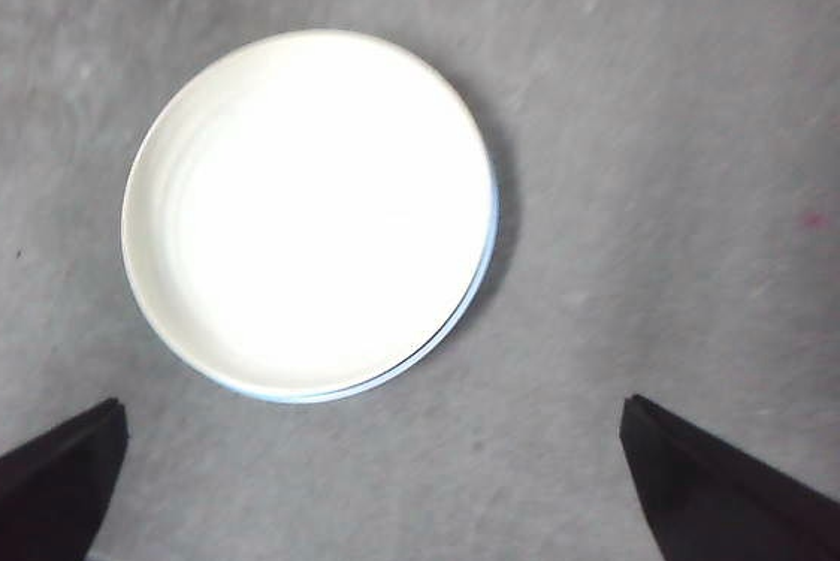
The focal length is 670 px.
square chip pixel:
no square chip in view
